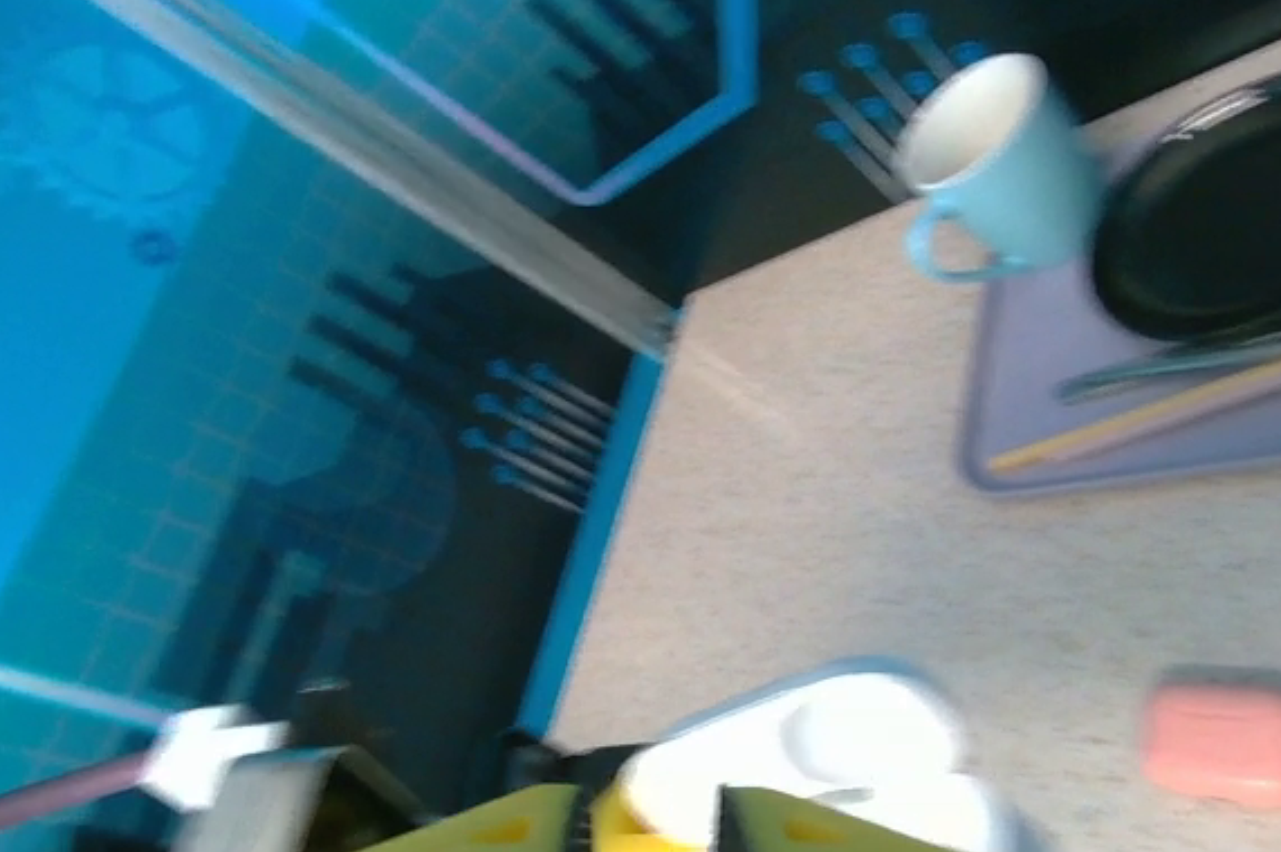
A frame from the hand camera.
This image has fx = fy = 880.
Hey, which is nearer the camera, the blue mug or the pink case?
Looks like the pink case.

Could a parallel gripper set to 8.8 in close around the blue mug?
yes

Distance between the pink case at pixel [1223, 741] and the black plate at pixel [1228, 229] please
The distance is about 10.0 in.

